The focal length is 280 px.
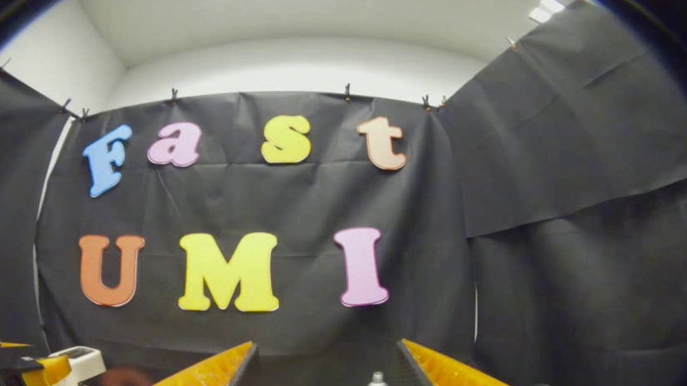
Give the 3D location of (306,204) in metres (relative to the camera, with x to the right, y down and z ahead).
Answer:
(-0.133, 0.046, 0.954)

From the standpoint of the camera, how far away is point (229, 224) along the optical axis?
0.869m

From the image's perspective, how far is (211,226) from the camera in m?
0.852

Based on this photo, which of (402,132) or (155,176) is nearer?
(155,176)

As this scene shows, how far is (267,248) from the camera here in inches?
33.89

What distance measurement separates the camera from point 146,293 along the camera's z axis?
67.9 cm

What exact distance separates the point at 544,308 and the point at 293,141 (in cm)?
110.3

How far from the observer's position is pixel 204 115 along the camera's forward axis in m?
1.035

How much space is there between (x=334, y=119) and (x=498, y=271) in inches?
37.49

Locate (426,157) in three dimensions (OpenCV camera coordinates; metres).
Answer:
(0.357, -0.183, 1.127)

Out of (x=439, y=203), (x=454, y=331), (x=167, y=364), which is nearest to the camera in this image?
(x=167, y=364)

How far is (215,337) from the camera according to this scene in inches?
26.82

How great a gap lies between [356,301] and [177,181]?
2.729ft

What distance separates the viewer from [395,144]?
1.142 meters

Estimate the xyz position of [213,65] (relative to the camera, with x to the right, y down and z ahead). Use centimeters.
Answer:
(-72.9, -90.9, 129.4)

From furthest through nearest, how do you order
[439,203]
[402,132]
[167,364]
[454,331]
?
1. [402,132]
2. [439,203]
3. [454,331]
4. [167,364]

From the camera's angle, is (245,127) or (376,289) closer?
(376,289)

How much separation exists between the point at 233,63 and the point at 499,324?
1912 mm

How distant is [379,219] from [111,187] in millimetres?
1088

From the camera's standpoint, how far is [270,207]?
0.925 m

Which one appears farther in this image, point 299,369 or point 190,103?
point 190,103

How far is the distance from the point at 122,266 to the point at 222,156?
2.011ft

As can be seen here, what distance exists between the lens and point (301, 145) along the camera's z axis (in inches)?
41.64
